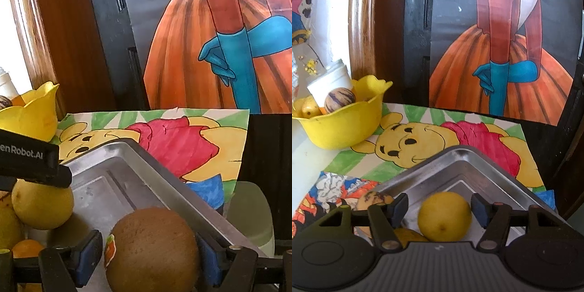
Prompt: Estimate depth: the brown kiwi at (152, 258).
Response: 10.4 cm.

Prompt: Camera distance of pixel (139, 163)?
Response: 27.4 cm.

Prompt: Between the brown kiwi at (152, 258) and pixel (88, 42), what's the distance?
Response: 65.3 cm.

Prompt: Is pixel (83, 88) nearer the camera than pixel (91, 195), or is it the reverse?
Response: Pixel (91, 195).

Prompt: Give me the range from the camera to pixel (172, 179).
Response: 22.3 cm.

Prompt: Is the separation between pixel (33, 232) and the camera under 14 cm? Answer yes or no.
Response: No.

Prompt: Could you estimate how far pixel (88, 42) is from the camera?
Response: 64.9 cm.

